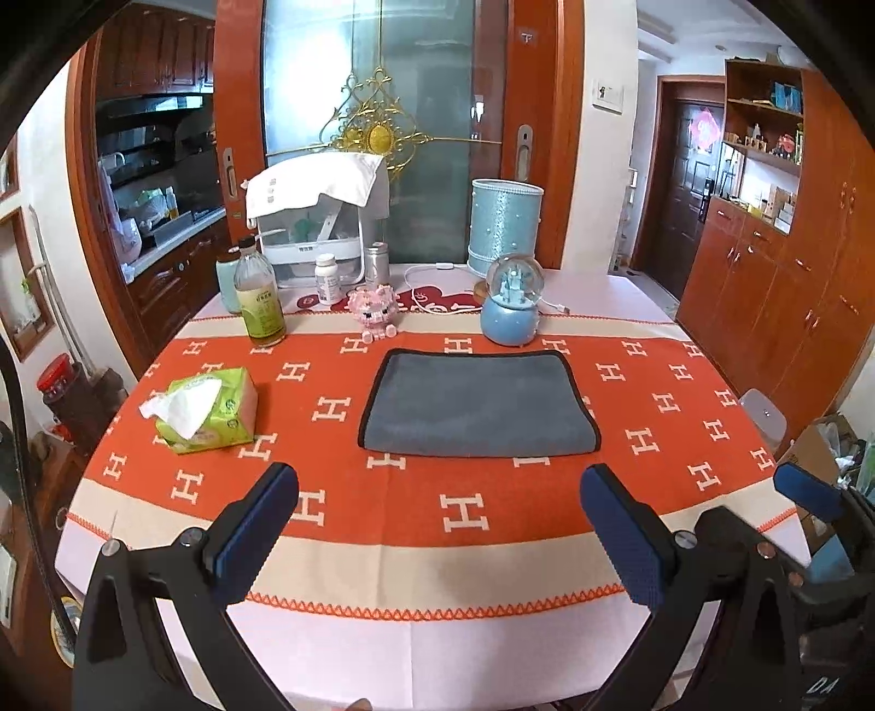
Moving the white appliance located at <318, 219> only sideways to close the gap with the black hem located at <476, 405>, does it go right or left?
right
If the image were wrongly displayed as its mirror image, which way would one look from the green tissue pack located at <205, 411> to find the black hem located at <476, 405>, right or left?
left
